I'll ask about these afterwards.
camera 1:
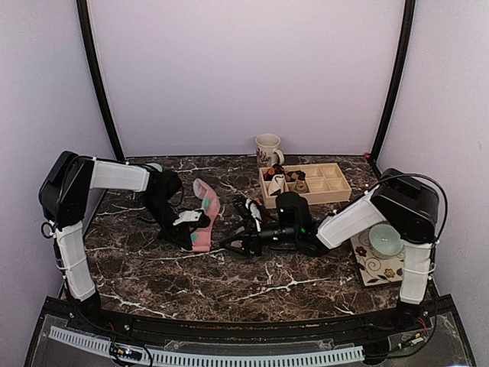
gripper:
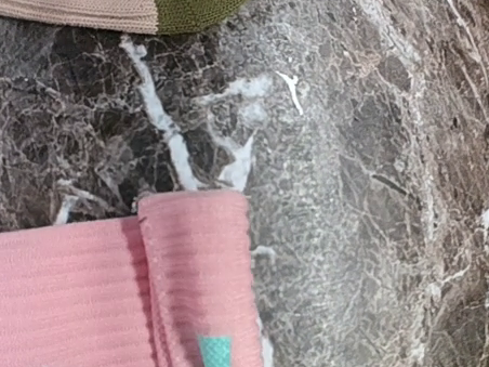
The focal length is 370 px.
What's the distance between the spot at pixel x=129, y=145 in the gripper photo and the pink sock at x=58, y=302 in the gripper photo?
Approx. 5.0 centimeters.
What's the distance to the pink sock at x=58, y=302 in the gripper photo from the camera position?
Approx. 8.8 centimeters.
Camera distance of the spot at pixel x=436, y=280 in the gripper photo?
Approx. 13.2 centimeters.
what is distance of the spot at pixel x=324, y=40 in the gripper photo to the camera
Approx. 13.6 centimeters.
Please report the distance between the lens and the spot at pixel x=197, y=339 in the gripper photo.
Approx. 8.5 centimeters.
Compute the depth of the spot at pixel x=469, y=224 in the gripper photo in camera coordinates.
Approx. 14.2 centimeters.
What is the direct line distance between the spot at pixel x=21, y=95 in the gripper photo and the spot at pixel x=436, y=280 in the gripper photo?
Approx. 16.5 centimeters.
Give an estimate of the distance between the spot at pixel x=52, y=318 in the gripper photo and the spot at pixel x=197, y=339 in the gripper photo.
Approx. 4.1 centimeters.
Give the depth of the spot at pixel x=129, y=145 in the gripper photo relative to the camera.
Approx. 10.8 centimeters.
